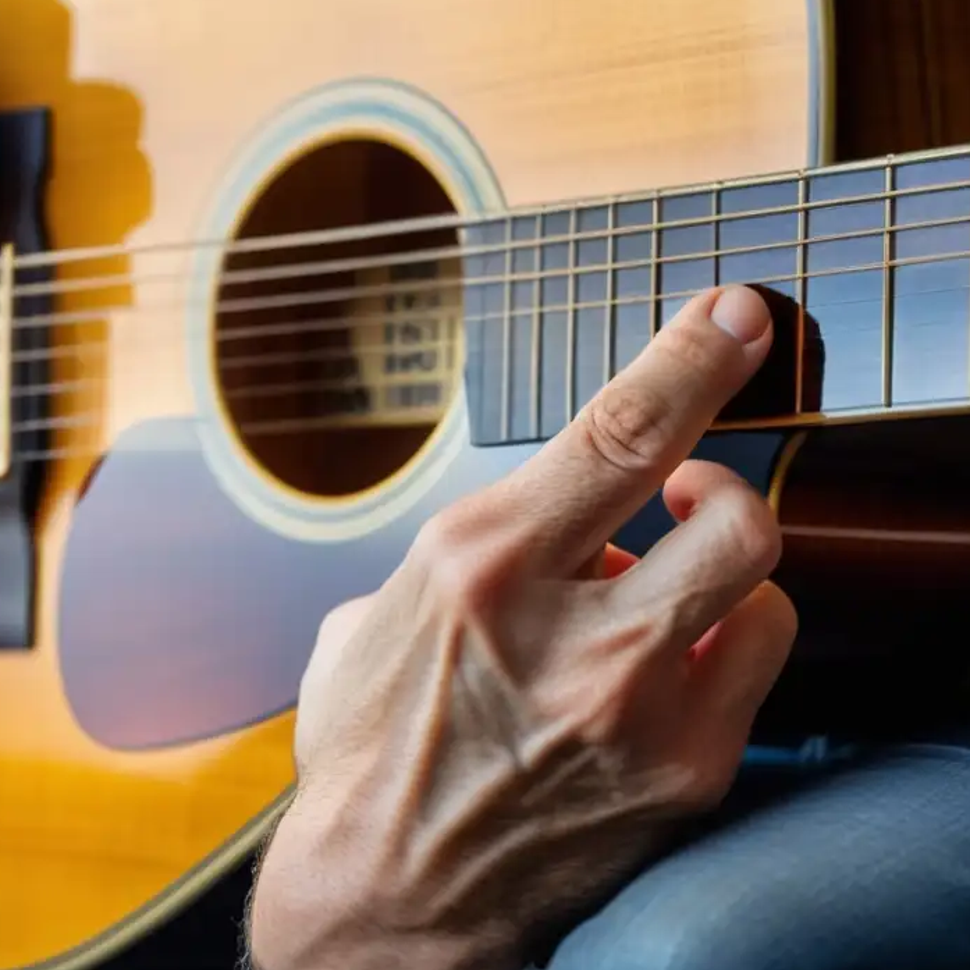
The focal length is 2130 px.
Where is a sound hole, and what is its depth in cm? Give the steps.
Position in the image: (341, 320)
Opposite edges: (317, 494), (363, 141)
Apparent size = √((363 − 317)² + (494 − 141)²) = 356 px
Real size ≈ 10.0 cm
Depth = focal length × real size / apparent size = 2130 × 10.0 / 356 = 59.8 cm
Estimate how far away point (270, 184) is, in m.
0.583
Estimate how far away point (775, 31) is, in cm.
47.9
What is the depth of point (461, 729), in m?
0.432
